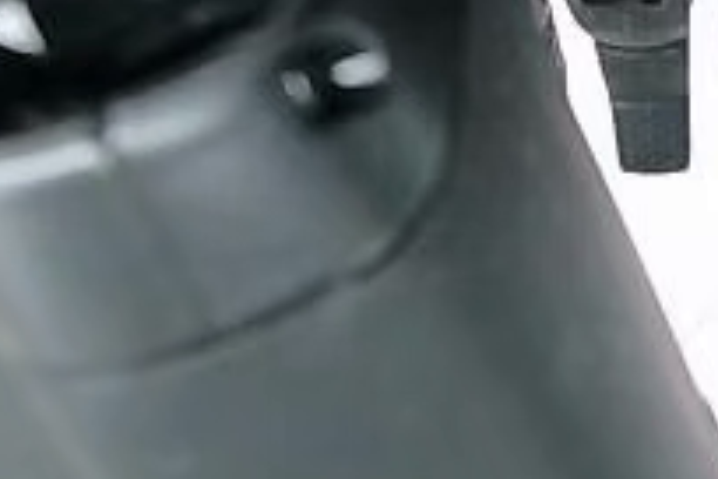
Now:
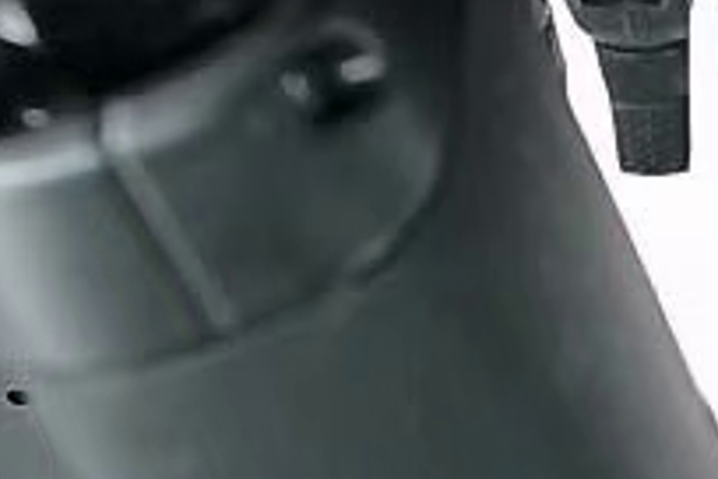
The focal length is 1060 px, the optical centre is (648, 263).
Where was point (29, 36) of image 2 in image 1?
on the gripper
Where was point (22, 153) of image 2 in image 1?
on the gripper
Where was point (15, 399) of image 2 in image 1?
out of view
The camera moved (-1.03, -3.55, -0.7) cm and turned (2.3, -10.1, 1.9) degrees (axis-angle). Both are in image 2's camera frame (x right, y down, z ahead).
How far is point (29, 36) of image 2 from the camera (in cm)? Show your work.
Match in image 1: it moves with the camera, so can't triangulate
Estimated depth ≈ 5.3 cm
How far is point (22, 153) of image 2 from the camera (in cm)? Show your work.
Match in image 1: it moves with the camera, so can't triangulate
Estimated depth ≈ 5.0 cm
